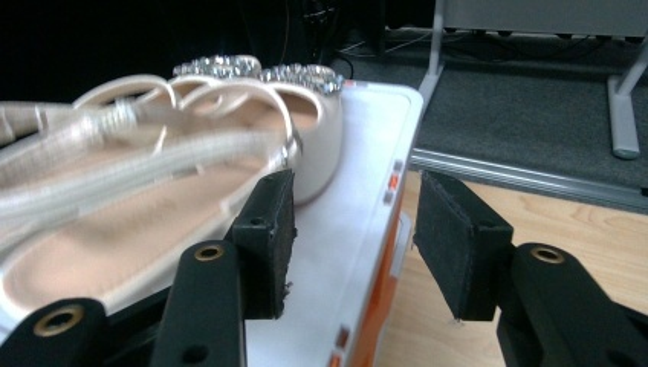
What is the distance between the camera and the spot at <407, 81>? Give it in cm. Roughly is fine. 169 cm, roughly.
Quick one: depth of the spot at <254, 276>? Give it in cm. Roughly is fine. Somewhere near 7 cm.
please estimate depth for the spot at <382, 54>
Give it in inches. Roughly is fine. Around 74 in.
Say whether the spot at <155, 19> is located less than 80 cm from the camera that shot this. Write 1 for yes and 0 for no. 0
